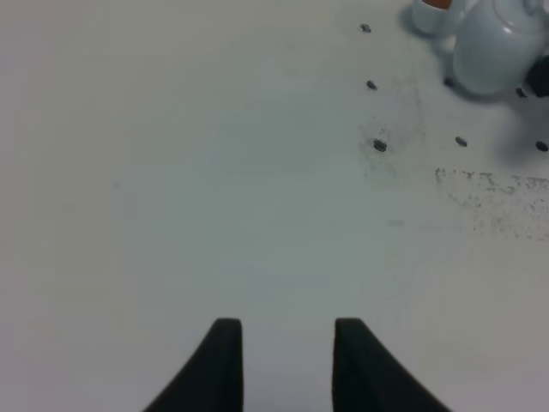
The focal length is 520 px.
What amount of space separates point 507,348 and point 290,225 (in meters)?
0.178

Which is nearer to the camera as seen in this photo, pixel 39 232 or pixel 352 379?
pixel 352 379

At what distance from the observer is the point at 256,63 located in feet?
1.606

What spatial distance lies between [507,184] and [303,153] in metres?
0.178

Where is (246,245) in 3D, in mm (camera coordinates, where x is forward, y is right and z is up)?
(390, -25, -27)

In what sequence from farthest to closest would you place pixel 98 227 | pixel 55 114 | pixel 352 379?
pixel 55 114, pixel 98 227, pixel 352 379

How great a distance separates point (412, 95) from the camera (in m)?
0.492

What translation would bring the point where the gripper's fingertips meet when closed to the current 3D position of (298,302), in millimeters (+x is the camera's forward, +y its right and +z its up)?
(247, 10, -36)

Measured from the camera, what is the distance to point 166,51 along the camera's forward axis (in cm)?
48.5

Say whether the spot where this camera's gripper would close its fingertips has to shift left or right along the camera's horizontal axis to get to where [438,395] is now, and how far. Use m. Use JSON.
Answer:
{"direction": "right", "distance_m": 0.102}

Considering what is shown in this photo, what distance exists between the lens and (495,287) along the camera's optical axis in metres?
0.396

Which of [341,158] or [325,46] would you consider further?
[325,46]

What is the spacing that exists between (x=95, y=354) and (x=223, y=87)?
0.827 ft

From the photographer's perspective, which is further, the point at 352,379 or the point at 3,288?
the point at 3,288

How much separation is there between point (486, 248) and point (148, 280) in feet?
0.855

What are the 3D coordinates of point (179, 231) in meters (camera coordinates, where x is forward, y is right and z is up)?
(0.390, -0.075, -0.016)

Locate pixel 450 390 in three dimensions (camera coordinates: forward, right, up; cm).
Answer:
(35.2, 11.5, -12.1)

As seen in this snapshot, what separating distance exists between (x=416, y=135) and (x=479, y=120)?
67 mm

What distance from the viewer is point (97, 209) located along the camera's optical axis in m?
0.391

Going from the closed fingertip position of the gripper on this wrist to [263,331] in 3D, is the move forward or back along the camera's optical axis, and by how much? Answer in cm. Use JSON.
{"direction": "forward", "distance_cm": 23.3}

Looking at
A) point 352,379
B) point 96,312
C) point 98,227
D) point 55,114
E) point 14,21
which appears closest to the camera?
point 352,379

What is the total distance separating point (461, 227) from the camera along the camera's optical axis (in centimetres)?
42.2

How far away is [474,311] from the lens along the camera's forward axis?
0.384m

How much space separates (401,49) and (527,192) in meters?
0.187

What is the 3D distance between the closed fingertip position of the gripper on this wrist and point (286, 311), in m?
0.246

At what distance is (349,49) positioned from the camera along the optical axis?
515 millimetres

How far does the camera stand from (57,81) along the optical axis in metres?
0.450
